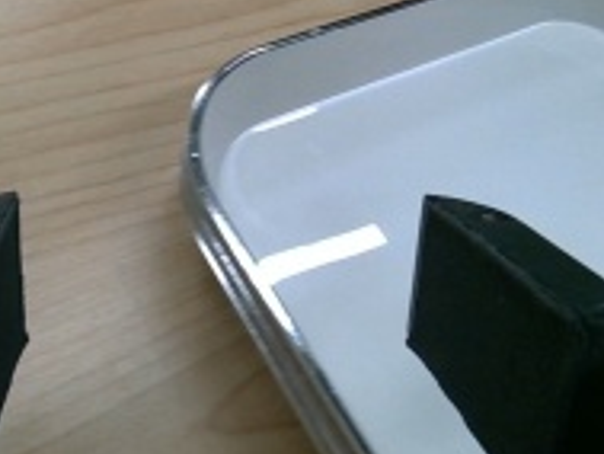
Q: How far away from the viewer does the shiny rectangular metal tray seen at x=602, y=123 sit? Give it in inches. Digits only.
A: 8.2
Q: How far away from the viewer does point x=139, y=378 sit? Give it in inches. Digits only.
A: 5.5
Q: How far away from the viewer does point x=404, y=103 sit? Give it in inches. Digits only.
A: 7.5
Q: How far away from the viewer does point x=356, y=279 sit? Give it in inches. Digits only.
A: 6.3
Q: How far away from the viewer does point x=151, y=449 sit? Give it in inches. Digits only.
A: 5.2
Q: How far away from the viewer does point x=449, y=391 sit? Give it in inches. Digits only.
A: 3.9
